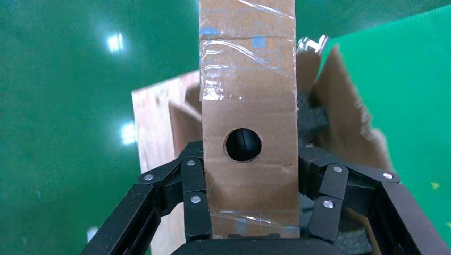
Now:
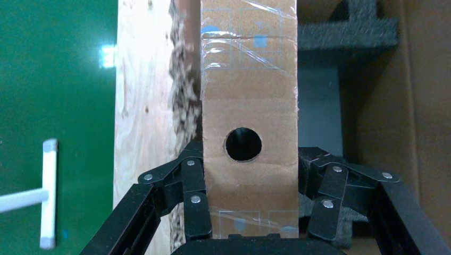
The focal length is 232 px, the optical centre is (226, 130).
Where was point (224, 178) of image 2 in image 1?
moved
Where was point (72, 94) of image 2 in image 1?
[110, 203]
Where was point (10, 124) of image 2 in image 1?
[68, 235]
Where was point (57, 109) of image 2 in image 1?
[101, 216]
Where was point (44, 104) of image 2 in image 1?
[91, 214]
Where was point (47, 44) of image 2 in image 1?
[88, 171]
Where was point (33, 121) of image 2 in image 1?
[85, 229]
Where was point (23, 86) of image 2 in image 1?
[75, 204]
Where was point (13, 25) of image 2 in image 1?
[65, 163]
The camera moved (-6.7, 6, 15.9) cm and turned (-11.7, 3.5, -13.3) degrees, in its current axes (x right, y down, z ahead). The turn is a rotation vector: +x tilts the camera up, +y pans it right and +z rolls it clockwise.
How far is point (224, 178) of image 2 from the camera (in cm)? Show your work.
In image 1: it moved, so can't triangulate
Depth ≈ 12.6 cm
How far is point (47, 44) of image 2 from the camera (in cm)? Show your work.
In image 1: (88, 171)
Lens distortion: small
Corrected for the turn = (88, 171) rotated by (11.7, -3.5, 13.3) degrees = (68, 89)
Parallax in y = 89 - 44 = 45 px
Pixels from centre = 89 - 130 = -41 px
Depth = (focal length * move down - pixels from centre * move ahead) / parallax = (232 * 6 - (-41) * 15.9) / 45 = (1392 - (-651.9)) / 45 = 2043.9 / 45 = 45.4 cm
